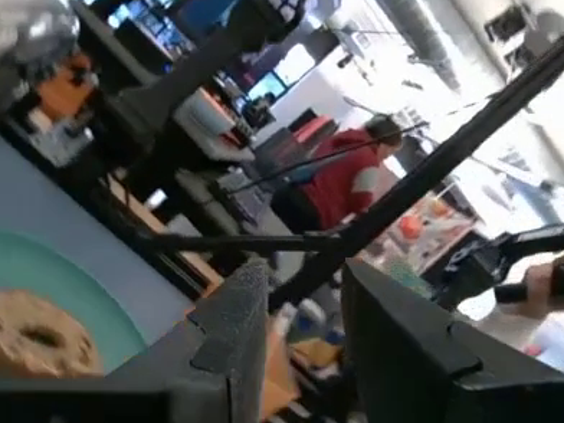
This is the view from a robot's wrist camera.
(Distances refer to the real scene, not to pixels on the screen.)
Input: how far apart the spot at pixel x=138, y=302 and the spot at pixel x=74, y=205
Roughly is fine.
Output: It's about 171 mm.
Input: How far into the scene is the spot at pixel x=453, y=49, counting from the camera? Roughly is fine.
Output: 4379 mm from the camera.
Input: How far apart are the spot at pixel x=53, y=157 and the spot at pixel x=305, y=87 in real space, point to point? Roughly is fine.
Output: It's about 4135 mm.
